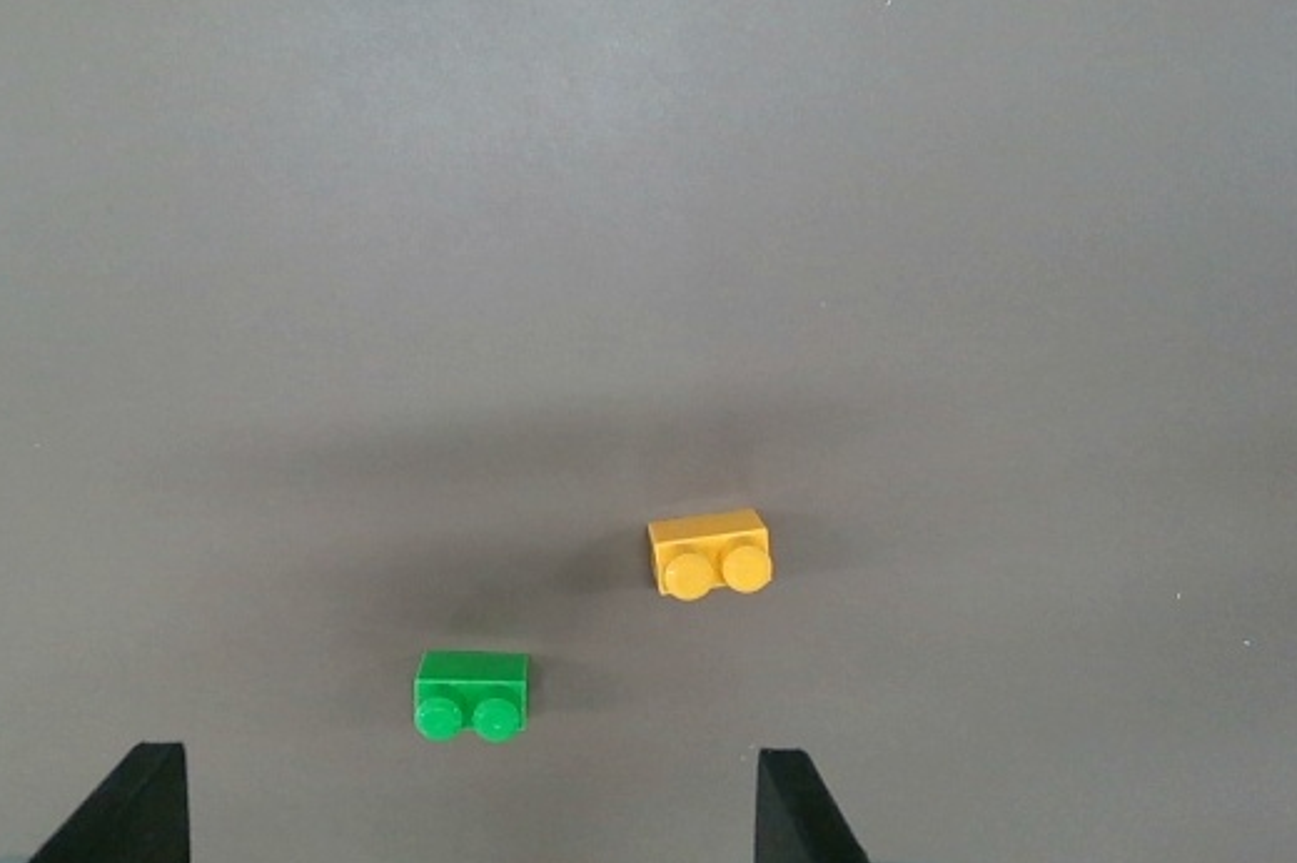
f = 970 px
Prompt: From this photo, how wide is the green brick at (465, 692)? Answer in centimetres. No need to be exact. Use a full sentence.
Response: To fit around the green brick at (465, 692), the fingers should spread 4 centimetres.

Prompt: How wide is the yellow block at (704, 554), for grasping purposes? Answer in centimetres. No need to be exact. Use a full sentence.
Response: A grasp on the yellow block at (704, 554) requires a jaw opening of about 4 centimetres.

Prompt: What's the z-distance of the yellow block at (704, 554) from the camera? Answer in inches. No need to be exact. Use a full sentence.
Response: The depth of the yellow block at (704, 554) is 21 inches.

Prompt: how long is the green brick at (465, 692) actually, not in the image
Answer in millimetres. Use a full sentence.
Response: Measured end to end, the green brick at (465, 692) is approximately 63 millimetres.

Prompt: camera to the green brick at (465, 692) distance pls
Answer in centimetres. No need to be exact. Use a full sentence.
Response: The green brick at (465, 692) sits 54 centimetres from the camera.

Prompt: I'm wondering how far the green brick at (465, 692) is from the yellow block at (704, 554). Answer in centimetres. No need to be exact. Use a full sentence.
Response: From the yellow block at (704, 554) to the green brick at (465, 692) it is 16 centimetres.

